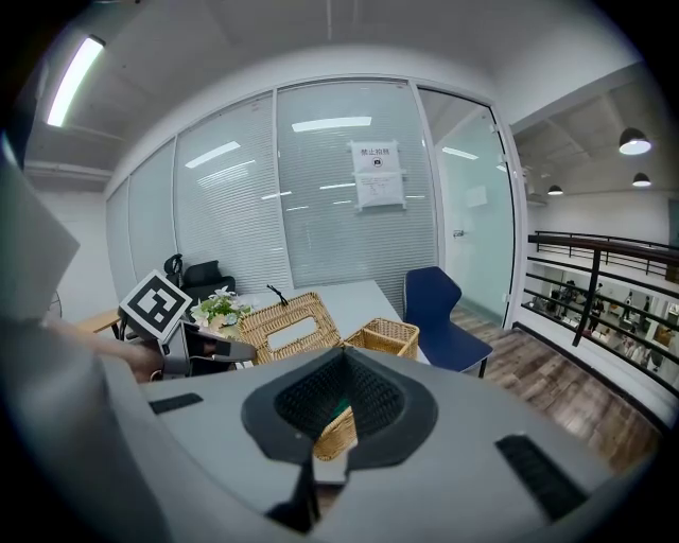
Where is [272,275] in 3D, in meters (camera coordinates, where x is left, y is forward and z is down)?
(0.506, 1.088, 0.036)

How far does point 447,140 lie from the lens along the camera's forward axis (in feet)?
5.072

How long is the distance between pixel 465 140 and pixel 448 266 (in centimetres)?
167.7

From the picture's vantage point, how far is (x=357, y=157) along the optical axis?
0.945 meters

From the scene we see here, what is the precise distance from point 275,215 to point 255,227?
17.3 cm

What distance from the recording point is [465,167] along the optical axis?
1.443 metres

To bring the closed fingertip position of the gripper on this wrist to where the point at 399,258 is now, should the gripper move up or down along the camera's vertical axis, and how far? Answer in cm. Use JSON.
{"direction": "up", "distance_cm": 13.6}

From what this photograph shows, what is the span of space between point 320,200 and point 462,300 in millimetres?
2216

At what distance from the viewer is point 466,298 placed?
1.842 metres

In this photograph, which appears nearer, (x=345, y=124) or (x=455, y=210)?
(x=345, y=124)

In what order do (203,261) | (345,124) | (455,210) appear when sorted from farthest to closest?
(455,210) > (203,261) > (345,124)

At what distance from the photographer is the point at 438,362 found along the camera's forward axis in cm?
65.3

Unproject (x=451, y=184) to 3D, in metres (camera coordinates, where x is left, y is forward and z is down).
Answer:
(-1.438, 1.742, -1.147)

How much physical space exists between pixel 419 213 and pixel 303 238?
0.817 meters

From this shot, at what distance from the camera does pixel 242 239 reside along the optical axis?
104.0cm

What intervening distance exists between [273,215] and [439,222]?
116.9cm

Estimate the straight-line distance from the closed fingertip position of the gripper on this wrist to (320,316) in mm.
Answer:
228

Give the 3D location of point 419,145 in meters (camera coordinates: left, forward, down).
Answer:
(-0.555, 0.927, -0.905)

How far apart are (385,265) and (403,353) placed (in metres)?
0.858

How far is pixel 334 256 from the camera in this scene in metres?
1.073

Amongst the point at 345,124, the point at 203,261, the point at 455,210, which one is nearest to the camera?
the point at 345,124

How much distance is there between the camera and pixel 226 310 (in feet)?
1.486

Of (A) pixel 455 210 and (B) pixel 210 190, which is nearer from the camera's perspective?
(B) pixel 210 190

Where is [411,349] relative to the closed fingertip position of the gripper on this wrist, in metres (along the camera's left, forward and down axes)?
(-0.148, 0.193, 0.112)

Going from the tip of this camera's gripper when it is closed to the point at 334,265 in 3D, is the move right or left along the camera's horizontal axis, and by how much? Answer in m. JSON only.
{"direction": "left", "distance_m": 0.050}

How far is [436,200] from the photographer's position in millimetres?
995

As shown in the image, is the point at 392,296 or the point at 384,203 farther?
the point at 392,296
